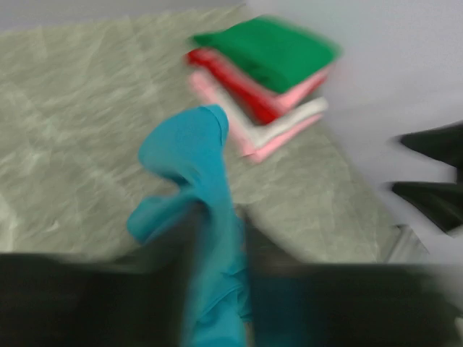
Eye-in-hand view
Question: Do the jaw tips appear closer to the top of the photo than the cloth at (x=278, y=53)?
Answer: no

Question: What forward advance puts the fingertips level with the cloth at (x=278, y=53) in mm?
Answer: 419

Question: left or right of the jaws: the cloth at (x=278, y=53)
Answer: right

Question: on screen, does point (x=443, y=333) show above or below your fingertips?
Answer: below

